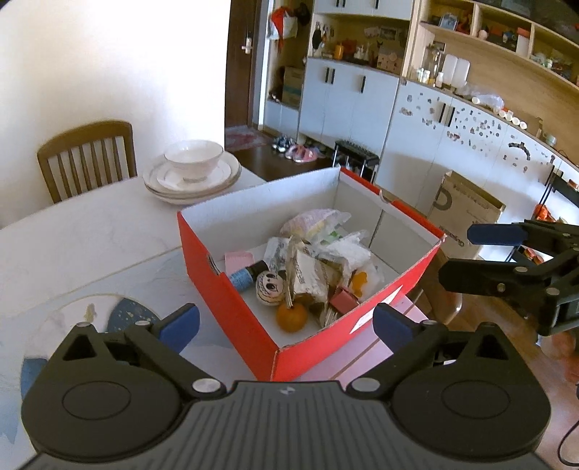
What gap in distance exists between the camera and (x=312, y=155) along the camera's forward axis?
8.106 feet

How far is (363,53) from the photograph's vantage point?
6.189ft

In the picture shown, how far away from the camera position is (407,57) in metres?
1.442

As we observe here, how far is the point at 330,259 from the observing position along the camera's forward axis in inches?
13.52

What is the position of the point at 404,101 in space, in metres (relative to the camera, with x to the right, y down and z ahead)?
(0.833, -0.996, 1.591)

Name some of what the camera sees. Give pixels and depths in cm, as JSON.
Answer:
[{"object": "smooth pale marble-look tabletop", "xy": [83, 235], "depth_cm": 39.3}, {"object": "red matt cardboard box", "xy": [231, 307], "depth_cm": 23.7}]

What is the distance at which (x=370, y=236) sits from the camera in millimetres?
423

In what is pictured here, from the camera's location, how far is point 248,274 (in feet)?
1.126

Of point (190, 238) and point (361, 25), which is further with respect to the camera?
point (361, 25)

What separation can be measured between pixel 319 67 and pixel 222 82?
138.8 centimetres

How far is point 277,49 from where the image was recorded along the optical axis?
240.9 cm

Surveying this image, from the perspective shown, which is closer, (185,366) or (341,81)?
(185,366)

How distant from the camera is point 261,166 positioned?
7.734 feet

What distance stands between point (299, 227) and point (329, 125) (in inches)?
84.86

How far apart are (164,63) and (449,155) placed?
1718 mm

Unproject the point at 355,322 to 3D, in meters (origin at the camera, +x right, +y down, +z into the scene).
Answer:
(0.068, 0.079, 0.253)

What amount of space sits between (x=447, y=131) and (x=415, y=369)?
1861 mm

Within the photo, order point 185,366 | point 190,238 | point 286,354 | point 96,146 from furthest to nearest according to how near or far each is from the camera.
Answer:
point 96,146, point 190,238, point 286,354, point 185,366
